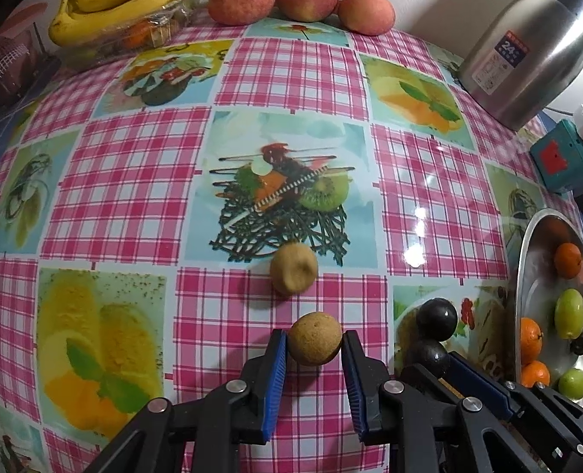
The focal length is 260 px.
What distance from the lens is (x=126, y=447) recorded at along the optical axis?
0.04 meters

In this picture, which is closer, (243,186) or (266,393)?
(266,393)

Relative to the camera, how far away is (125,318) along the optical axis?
4.88 inches

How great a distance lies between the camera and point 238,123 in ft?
0.58

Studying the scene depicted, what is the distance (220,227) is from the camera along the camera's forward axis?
0.15 m

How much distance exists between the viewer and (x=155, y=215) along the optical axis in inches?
5.78

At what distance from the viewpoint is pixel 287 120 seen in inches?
7.12

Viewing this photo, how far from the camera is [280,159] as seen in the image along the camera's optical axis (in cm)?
16.9

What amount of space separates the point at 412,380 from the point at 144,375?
148 mm

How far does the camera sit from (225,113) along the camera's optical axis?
0.583 ft

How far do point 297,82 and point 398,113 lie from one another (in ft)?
0.30

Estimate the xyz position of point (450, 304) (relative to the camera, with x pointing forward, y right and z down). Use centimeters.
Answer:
(13.0, 9.3, 3.8)

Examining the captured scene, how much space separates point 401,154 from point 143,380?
0.23 metres

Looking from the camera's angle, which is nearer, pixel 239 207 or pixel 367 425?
pixel 367 425

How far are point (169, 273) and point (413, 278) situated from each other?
147mm

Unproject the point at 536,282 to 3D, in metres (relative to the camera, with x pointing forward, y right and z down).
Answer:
(0.166, 0.231, 0.035)

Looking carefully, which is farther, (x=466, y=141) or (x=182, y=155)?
(x=466, y=141)

